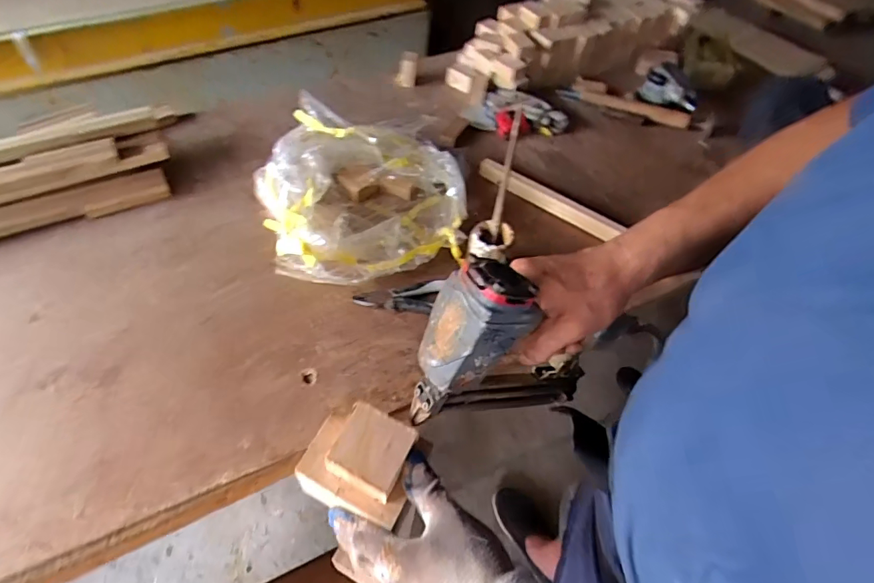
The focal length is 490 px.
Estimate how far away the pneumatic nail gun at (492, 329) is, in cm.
45.0
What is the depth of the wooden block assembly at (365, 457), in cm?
43.8
